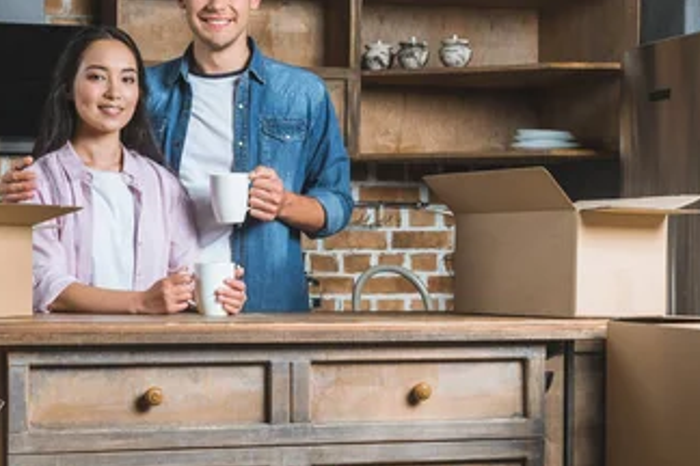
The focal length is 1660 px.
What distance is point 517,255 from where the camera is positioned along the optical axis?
3.09 metres

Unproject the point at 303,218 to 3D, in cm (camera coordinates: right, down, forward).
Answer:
(-10, -3, 355)

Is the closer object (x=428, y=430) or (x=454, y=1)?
(x=428, y=430)

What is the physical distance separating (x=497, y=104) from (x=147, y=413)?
3310 mm

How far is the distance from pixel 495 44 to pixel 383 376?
311cm

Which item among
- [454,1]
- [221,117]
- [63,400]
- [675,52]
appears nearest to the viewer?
[63,400]

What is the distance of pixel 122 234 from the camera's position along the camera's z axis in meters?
3.24

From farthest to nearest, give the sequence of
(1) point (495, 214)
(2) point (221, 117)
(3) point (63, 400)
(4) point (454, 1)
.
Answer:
(4) point (454, 1) → (2) point (221, 117) → (1) point (495, 214) → (3) point (63, 400)

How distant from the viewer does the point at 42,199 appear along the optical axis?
125 inches

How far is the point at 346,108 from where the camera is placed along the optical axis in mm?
5356

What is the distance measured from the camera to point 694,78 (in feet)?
15.0

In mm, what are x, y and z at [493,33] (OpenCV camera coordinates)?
(494, -687, 5767)

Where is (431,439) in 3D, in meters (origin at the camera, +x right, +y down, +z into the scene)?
(0.14, 0.35, 2.84)

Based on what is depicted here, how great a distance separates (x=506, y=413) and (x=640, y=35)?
106 inches

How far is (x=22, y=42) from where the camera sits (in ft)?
16.3

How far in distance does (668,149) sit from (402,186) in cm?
116

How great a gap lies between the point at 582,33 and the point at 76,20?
166 centimetres

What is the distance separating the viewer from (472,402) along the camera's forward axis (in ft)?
9.47

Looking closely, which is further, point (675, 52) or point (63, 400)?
point (675, 52)

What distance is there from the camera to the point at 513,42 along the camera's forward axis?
5.79 m

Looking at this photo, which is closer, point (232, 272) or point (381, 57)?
point (232, 272)

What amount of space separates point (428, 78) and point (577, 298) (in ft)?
8.68

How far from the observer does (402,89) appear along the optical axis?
567 centimetres
